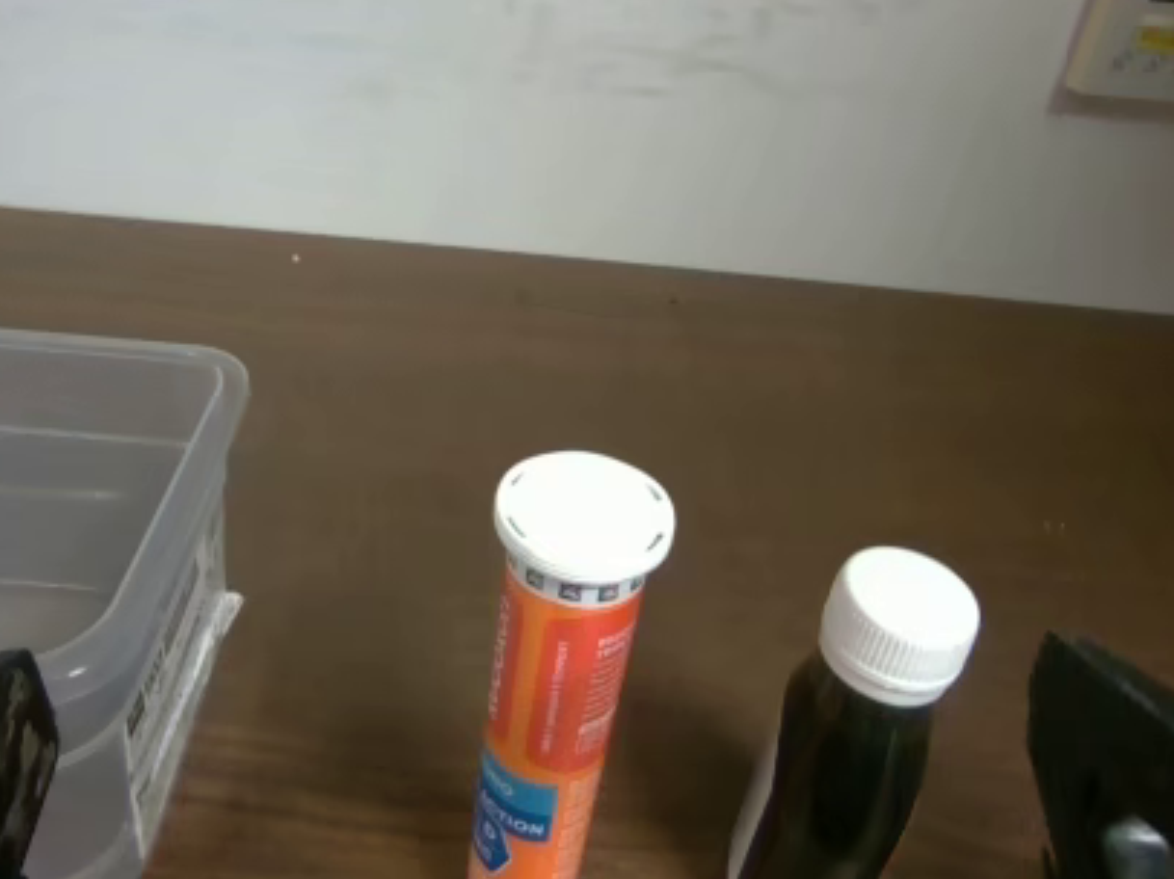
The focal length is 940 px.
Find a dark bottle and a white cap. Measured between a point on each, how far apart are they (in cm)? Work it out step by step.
Dark bottle: pixel (837, 785), depth ~ 20.1 cm
White cap: pixel (900, 623), depth ~ 18.7 cm
Offset across the image ~ 4.0 cm
Depth offset = 20.1 - 18.7 = 1.4 cm
Straight-line distance = sqrt(offset across the image**2 + depth offset**2) = sqrt(4.0**2 + 1.4**2) = 4.2 cm
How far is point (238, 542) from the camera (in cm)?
36.2
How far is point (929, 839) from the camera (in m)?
0.277
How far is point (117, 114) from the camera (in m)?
0.598
